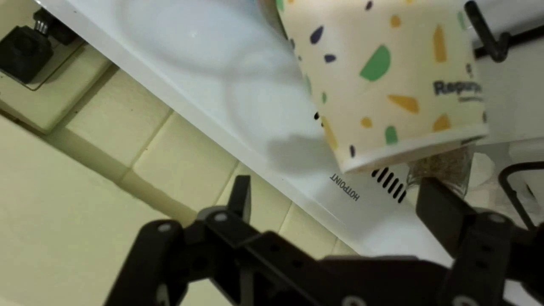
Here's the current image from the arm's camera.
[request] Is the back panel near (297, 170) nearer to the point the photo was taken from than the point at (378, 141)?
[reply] No.
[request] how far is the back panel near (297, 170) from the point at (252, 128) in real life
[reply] 59 mm.
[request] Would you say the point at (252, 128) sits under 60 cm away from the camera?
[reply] Yes.
